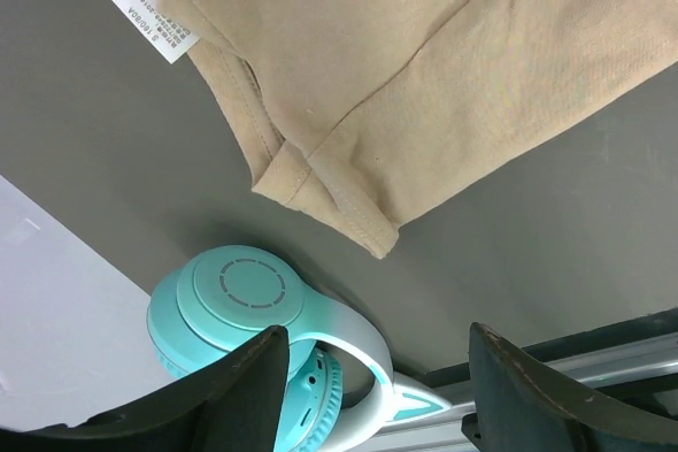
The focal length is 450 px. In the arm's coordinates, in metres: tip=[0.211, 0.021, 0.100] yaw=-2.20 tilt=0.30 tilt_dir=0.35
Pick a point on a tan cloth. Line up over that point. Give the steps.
Tan cloth: pixel (369, 109)
Where the gripper would land: (420, 209)
Gap right in the image ≈ -0.022 m
Gap up in the image ≈ 0.046 m
Image right, in the arm's axes = (cos(yaw), sin(yaw)) = (cos(-2.20), sin(-2.20)) = (-0.589, -0.808)
Image up, in the arm's axes = (-sin(yaw), cos(yaw)) = (0.808, -0.589)
Move = gap right * image right + gap up * image up = -0.022 * (-0.589, -0.808) + 0.046 * (0.808, -0.589) = (0.050, -0.009) m
Target = tip + move = (0.211, 0.021) + (0.050, -0.009) = (0.261, 0.012) m
Length of the move = sqrt(0.050^2 + (-0.009)^2) = 0.051 m
Lined up before the move (within 0.02 m)? 0.051 >= 0.02, so no
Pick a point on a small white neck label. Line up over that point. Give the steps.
Small white neck label: pixel (164, 33)
Where the gripper would land: (420, 209)
Gap right in the image ≈ -0.099 m
Gap up in the image ≈ 0.074 m
Image right, in the arm's axes = (cos(yaw), sin(yaw)) = (cos(-2.20), sin(-2.20)) = (-0.589, -0.808)
Image up, in the arm's axes = (-sin(yaw), cos(yaw)) = (0.808, -0.589)
Move = gap right * image right + gap up * image up = -0.099 * (-0.589, -0.808) + 0.074 * (0.808, -0.589) = (0.118, 0.036) m
Target = tip + move = (0.211, 0.021) + (0.118, 0.036) = (0.329, 0.057) m
Length of the move = sqrt(0.118^2 + 0.036^2) = 0.123 m
Lined up before the move (within 0.02 m)? 0.123 >= 0.02, so no
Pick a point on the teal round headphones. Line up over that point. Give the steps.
Teal round headphones: pixel (233, 292)
Where the gripper would land: (420, 209)
Gap right in the image ≈ -0.083 m
Gap up in the image ≈ -0.036 m
Image right, in the arm's axes = (cos(yaw), sin(yaw)) = (cos(-2.20), sin(-2.20)) = (-0.589, -0.808)
Image up, in the arm's axes = (-sin(yaw), cos(yaw)) = (0.808, -0.589)
Move = gap right * image right + gap up * image up = -0.083 * (-0.589, -0.808) + (-0.036) * (0.808, -0.589) = (0.020, 0.088) m
Target = tip + move = (0.211, 0.021) + (0.020, 0.088) = (0.231, 0.109) m
Length of the move = sqrt(0.020^2 + 0.088^2) = 0.090 m
Lined up before the move (within 0.02 m)? 0.090 >= 0.02, so no
